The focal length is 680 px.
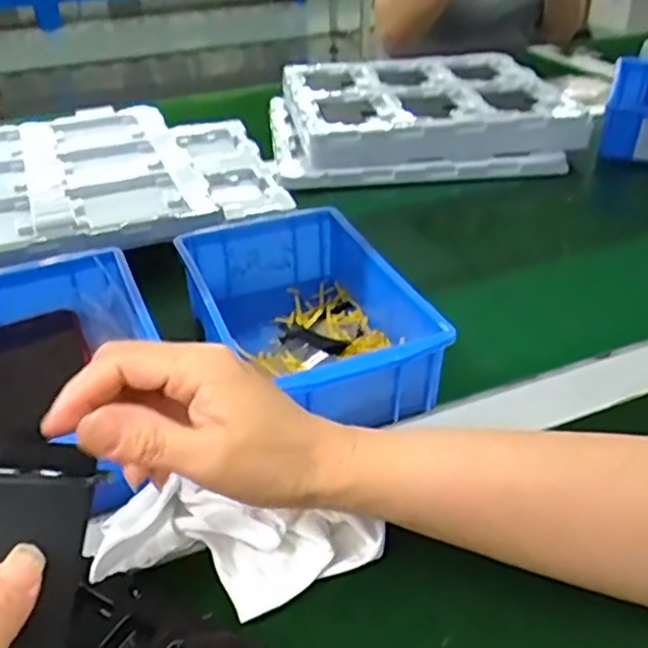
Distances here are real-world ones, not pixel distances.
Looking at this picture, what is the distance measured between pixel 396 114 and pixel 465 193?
131mm

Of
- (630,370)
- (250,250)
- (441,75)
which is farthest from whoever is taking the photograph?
(441,75)

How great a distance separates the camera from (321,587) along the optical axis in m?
0.332

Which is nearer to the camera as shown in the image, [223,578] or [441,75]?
[223,578]

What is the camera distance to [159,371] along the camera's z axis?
0.284 metres

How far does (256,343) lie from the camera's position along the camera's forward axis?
497 millimetres

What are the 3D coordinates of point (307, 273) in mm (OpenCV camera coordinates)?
(-14, -43, 584)

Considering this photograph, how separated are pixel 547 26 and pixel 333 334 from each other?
161.2cm

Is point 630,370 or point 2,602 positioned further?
point 630,370

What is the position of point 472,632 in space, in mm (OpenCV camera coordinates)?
(68, 141, 311)

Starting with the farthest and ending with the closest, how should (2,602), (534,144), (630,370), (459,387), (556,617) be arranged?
(459,387), (534,144), (630,370), (556,617), (2,602)

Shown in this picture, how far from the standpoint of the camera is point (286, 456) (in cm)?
28.9

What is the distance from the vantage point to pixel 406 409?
0.437 meters

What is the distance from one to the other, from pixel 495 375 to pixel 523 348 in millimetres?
95

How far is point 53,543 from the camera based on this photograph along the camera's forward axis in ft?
0.880

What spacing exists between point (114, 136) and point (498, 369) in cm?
72.8

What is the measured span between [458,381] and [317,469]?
3.207 ft

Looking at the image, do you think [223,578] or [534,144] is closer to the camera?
[223,578]

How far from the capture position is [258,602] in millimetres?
322

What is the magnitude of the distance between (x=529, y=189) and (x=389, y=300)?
434mm

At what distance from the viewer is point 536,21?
5.883ft

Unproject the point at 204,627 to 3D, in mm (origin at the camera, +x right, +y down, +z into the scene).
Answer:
(-55, 139, 310)

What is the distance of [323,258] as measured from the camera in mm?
582
